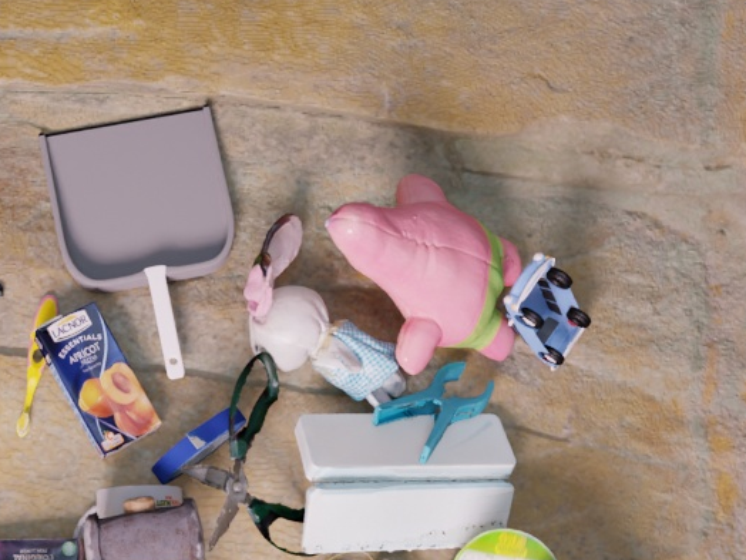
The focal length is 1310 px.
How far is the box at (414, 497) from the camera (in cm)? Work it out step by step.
Edge pixels: (302, 467), (516, 462)
True size ≈ 19.3 cm
Size in pixels = √((516 - 302)² + (467 - 462)²) = 214 px
Distance from the camera = focal length × true size / size in pixels = 1310 × 19.3 / 214 = 118.1 cm
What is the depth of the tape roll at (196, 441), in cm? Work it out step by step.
Edge pixels: (152, 472), (231, 418)
True size ≈ 8.5 cm
Size in pixels = √((231 - 152)² + (472 - 418)²) = 96 px
Distance from the camera = focal length × true size / size in pixels = 1310 × 8.5 / 96 = 116.0 cm
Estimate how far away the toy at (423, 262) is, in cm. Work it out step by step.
Edge pixels: (403, 177), (500, 361)
True size ≈ 18.6 cm
Size in pixels = √((500 - 403)² + (361 - 177)²) = 208 px
Distance from the camera = focal length × true size / size in pixels = 1310 × 18.6 / 208 = 117.1 cm
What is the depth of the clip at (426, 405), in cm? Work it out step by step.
Edge pixels: (373, 423), (493, 385)
True size ≈ 11.3 cm
Size in pixels = √((493 - 373)² + (423 - 385)²) = 126 px
Distance from the camera = focal length × true size / size in pixels = 1310 × 11.3 / 126 = 117.5 cm
